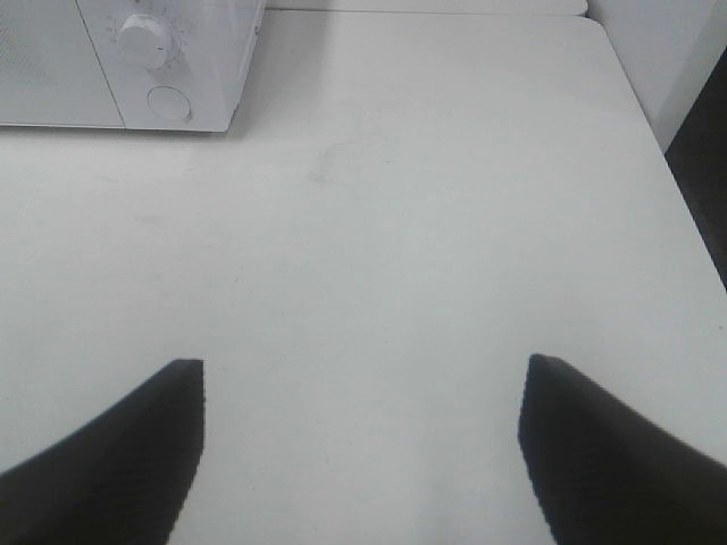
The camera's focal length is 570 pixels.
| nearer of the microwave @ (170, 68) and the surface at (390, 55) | the microwave @ (170, 68) |
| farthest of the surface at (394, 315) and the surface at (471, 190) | the surface at (471, 190) |
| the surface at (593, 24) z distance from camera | 26.6 inches |
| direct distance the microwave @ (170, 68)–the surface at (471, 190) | 10.4 inches |
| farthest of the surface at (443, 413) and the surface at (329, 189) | the surface at (329, 189) |
